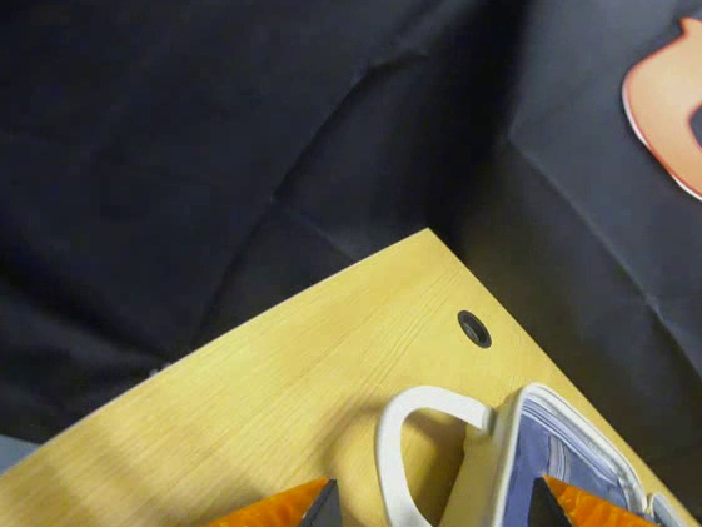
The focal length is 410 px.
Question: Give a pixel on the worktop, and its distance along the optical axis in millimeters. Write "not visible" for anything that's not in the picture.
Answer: [214, 427], 164 mm

